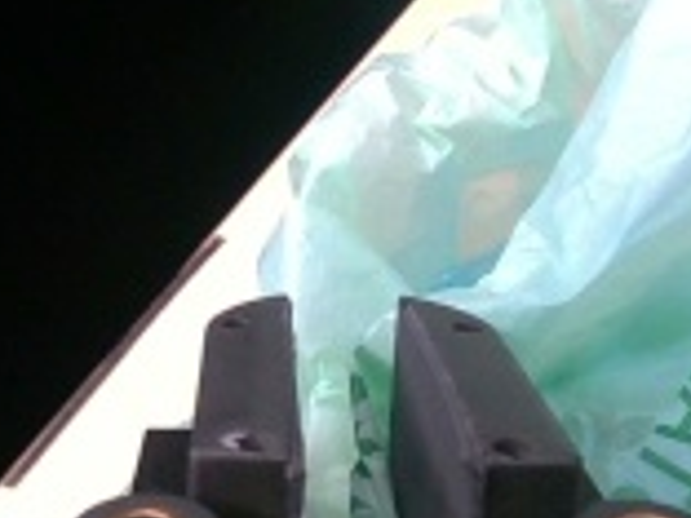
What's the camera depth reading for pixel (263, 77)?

121.7 cm

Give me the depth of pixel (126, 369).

48.7 cm

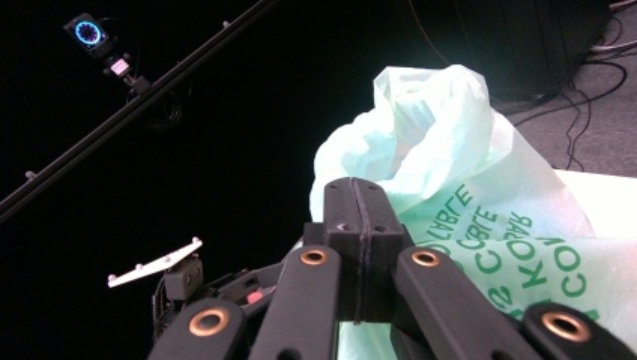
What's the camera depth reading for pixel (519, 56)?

138.6 cm

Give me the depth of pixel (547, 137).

137.1 cm

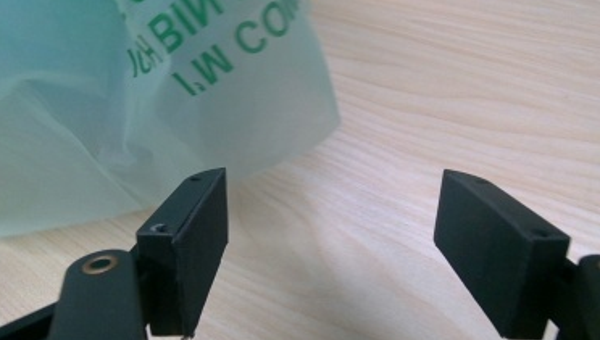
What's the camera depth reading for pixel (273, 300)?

14.1 cm

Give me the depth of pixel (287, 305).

14.0 cm

